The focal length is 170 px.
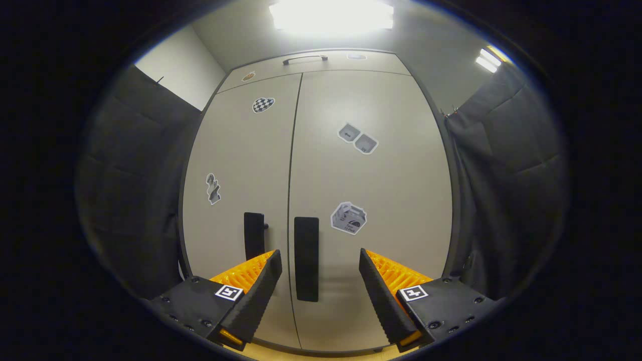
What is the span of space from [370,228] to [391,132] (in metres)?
0.168

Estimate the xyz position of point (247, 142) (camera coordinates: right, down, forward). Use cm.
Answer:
(-13.4, -8.5, 25.6)

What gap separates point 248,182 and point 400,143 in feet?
0.821

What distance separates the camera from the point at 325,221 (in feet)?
0.703

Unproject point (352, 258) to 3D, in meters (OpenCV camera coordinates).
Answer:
(0.043, 0.117, 0.199)

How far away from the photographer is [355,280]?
0.191 m

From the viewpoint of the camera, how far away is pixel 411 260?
7.24 inches

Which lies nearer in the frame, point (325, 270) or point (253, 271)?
point (253, 271)

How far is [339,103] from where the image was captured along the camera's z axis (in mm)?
248

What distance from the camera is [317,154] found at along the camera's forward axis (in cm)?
23.4

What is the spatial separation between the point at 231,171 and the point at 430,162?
0.329m

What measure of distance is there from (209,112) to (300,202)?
357mm

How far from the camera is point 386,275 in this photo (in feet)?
0.300

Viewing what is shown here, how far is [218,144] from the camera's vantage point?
0.871 feet

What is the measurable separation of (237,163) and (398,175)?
0.261 metres

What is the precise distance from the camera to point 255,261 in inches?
4.42

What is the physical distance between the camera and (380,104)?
23.8cm

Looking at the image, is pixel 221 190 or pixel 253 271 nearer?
pixel 253 271

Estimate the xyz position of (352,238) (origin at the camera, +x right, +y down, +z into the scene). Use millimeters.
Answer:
(41, 84, 205)

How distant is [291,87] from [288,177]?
22.0 cm

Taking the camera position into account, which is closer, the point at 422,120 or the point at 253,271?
the point at 253,271
